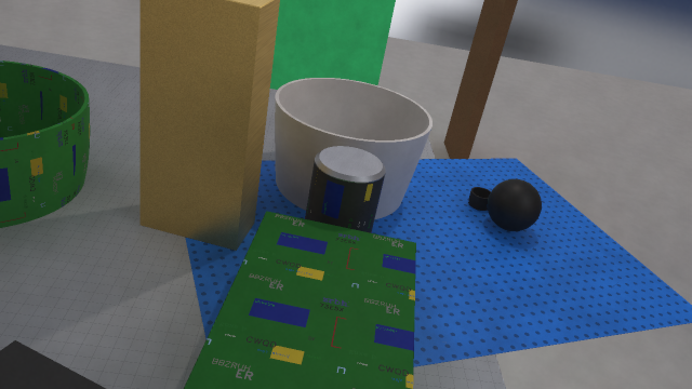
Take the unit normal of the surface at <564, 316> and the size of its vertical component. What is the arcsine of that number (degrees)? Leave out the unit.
90
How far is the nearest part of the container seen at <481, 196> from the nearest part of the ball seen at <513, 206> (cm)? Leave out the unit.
0.8
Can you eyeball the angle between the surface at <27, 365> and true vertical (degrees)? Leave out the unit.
90
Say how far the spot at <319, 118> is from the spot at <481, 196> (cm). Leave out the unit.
24.9
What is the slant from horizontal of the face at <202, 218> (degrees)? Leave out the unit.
90
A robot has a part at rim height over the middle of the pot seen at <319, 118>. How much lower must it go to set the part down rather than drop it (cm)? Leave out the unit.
11.0
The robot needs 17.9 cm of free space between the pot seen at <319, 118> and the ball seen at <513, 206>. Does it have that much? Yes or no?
no
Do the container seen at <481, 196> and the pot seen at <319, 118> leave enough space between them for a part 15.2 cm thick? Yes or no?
no
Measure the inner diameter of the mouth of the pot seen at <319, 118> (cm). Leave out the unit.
18.8
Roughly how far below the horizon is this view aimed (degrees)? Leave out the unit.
29
